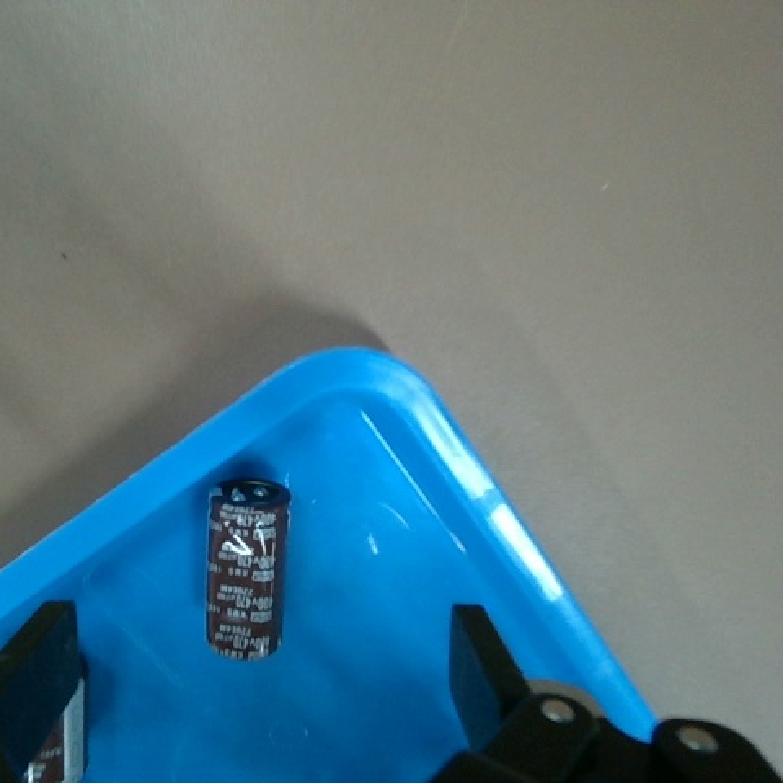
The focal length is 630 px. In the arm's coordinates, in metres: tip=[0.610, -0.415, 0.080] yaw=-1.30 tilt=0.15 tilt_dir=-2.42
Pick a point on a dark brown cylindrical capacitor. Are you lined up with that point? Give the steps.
Dark brown cylindrical capacitor: at (250, 513)
Going straight down, the gripper lands at: (263, 542)
Error right in the image: about -0.004 m
Error up in the image: about 0.012 m
Image right, in the arm's axes = (cos(yaw), sin(yaw)) = (cos(-1.30), sin(-1.30)) = (0.267, -0.964)
Image up, in the arm's axes = (-sin(yaw), cos(yaw)) = (0.964, 0.267)
Move = error right * image right + error up * image up = -0.004 * (0.267, -0.964) + 0.012 * (0.964, 0.267) = (0.011, 0.007) m
New position = tip + move = (0.610, -0.415) + (0.011, 0.007) = (0.621, -0.408) m
Length of the move = sqrt(0.011^2 + 0.007^2) = 0.013 m
Lined up (within 0.02 m)? 0.013 < 0.02, so yes
